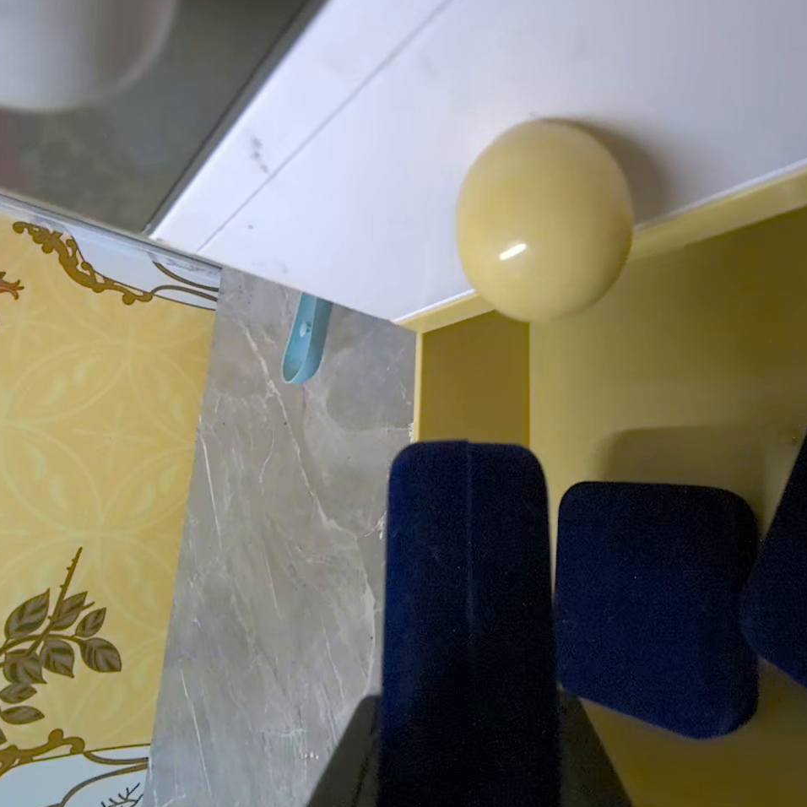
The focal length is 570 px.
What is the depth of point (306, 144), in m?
0.097
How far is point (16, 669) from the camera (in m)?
0.514
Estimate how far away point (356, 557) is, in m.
0.318
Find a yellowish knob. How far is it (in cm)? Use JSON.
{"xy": [544, 201], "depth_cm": 8.3}
